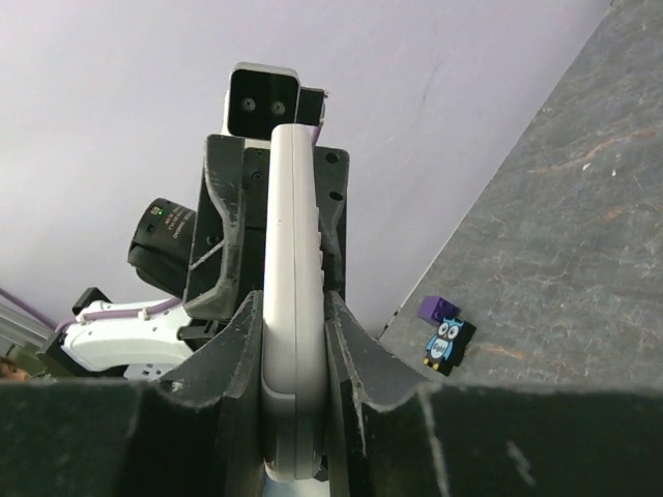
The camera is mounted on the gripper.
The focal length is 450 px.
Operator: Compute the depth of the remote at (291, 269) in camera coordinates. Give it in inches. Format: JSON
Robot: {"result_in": 5.1}
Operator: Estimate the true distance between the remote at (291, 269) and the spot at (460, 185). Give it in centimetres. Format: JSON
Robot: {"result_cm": 71.3}
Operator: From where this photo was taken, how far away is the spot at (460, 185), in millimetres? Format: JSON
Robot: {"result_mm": 793}
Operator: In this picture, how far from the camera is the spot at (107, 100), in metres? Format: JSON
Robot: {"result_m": 0.684}
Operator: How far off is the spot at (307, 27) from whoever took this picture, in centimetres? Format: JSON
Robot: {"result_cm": 69.9}
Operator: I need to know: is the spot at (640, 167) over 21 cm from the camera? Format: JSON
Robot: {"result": true}
